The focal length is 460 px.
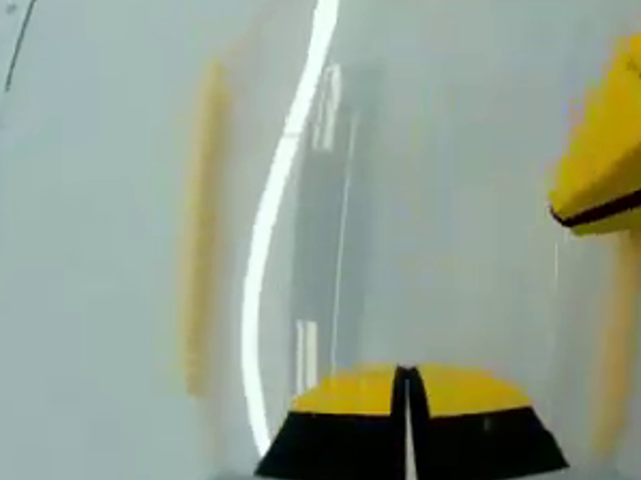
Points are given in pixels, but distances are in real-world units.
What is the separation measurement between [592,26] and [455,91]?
8.0 centimetres

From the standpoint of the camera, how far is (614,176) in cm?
8.2

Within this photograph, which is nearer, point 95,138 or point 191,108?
point 191,108

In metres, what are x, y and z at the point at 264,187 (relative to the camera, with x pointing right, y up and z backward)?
(-0.029, 0.026, -0.229)

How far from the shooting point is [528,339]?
188 mm

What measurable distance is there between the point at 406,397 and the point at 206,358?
0.158 meters

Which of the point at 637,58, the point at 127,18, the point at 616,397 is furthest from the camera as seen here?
the point at 127,18

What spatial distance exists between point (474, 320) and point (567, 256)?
5.1 centimetres

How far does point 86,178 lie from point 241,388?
0.166 meters

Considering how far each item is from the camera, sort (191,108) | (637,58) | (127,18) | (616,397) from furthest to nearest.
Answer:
(127,18), (191,108), (616,397), (637,58)

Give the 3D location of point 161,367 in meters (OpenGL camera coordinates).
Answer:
(-0.096, -0.078, -0.252)

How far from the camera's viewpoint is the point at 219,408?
239 mm

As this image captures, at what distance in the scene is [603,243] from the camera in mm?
177

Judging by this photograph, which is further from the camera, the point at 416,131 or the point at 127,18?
the point at 127,18

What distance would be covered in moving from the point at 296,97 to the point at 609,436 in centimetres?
23.5

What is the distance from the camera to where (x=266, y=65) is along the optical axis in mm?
230

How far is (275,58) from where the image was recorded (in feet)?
0.749

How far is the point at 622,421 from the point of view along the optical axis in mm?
173

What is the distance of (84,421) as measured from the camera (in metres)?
0.278

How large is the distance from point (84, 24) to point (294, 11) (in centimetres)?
18.3

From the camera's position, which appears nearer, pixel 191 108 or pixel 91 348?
pixel 191 108

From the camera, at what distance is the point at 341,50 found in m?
0.216

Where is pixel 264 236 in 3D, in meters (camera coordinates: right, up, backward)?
(-0.028, 0.001, -0.229)
